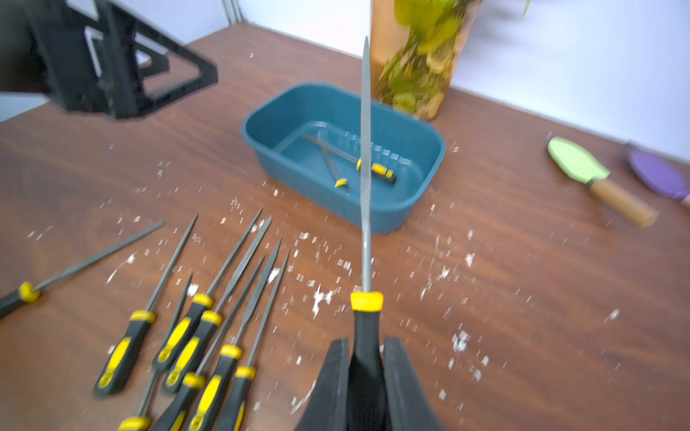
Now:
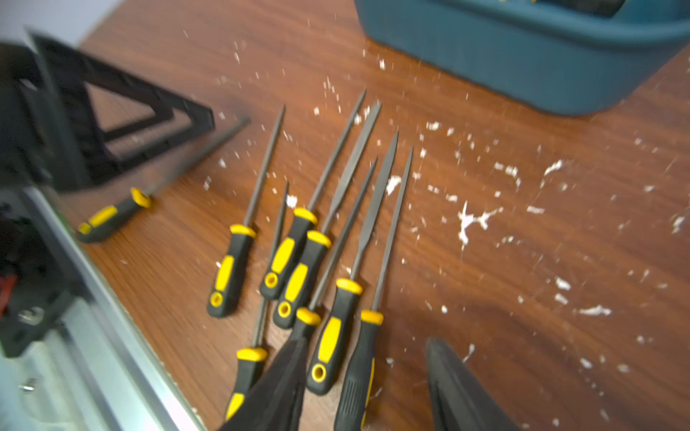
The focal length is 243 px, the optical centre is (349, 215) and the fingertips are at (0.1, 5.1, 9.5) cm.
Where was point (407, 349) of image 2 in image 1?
[271, 393]
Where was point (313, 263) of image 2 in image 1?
[204, 337]
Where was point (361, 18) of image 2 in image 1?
[261, 164]
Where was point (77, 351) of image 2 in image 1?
out of view
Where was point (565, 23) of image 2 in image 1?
[355, 199]
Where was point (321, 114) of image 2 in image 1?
[226, 223]
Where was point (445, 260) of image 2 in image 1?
[303, 326]
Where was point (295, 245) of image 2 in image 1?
[191, 324]
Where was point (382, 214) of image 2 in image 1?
[263, 296]
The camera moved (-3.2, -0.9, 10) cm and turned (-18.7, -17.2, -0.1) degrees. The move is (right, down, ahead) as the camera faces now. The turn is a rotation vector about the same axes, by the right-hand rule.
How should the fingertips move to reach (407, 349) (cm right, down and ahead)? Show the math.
Match in image 1: (271, 393)
Lens distortion: small
Without the rotation = (271, 393) rotated by (18.7, 17.2, 0.1) degrees = (353, 287)
Shift in y = 287 − 349 = -62 px
Pixels from centre = 287 − 215 = 72 px
Depth = (focal length × move down − pixels from centre × move ahead) / shift = (243 × (-0.9) − 72 × 10) / (-62) = (-218.7 − 720) / (-62) = -938.7 / (-62) = 15.1 cm
Right of the camera ≈ 3.6 cm
Down from the camera ≈ 7.8 cm
Offset = (right, down, depth) − fingertips = (3.6, 7.8, 15.1) − (0.1, 5.1, 9.5) = (3.5, 2.7, 5.6) cm
If I closed now, would that point be between the fingertips? no
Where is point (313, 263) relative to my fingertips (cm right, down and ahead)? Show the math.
Match in image 1: (204, 337)
Lens distortion: small, but non-square pixels can throw off triangulation
Depth by eye ≈ 16.5 cm
Right of the camera ≈ -2.5 cm
Down from the camera ≈ 3.1 cm
Offset = (right, down, depth) − fingertips = (-2.5, 3.1, 16.5) − (0.1, 5.1, 9.5) = (-2.6, -2.0, 7.0) cm
If I closed now, would that point be between the fingertips? no
